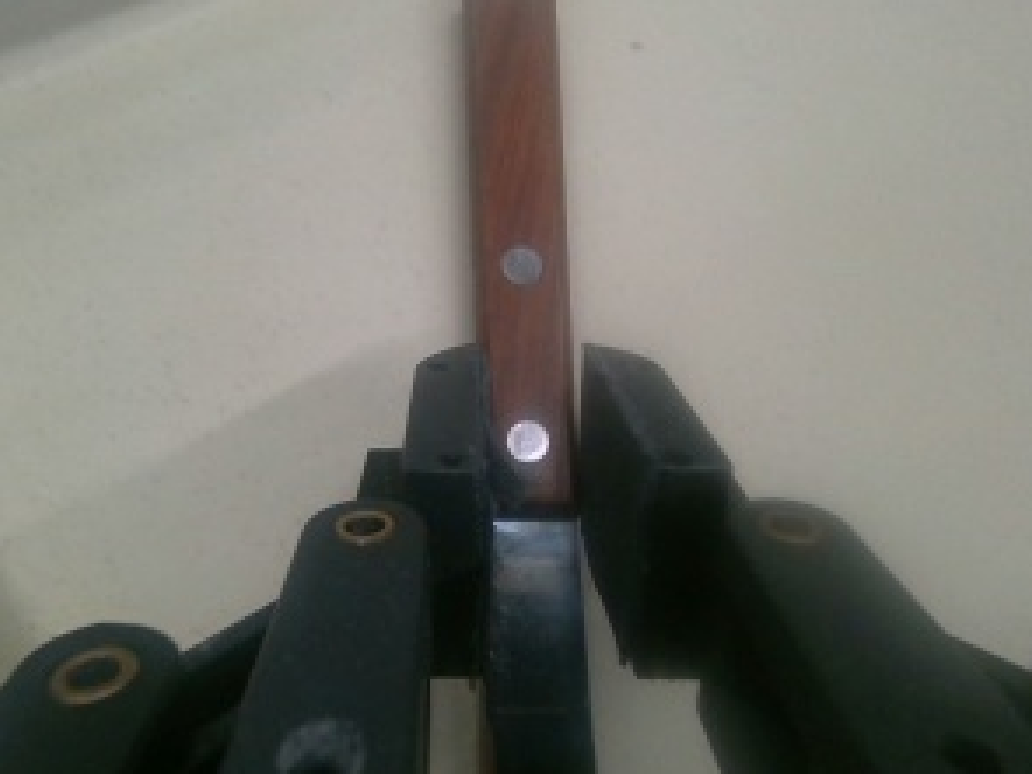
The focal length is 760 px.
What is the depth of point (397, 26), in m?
0.138
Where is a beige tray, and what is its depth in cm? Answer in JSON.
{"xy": [92, 243], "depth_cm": 11.4}
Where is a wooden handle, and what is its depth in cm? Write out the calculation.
Pixel: (533, 113)
Opposite edges: (478, 247), (566, 243)
Size in the image = √((566 - 478)² + (247 - 243)²) = 88 px
Real size ≈ 1.2 cm
Depth = focal length × real size / size in the image = 760 × 1.2 / 88 = 10.4 cm
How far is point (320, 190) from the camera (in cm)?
12.5
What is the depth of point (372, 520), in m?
0.074
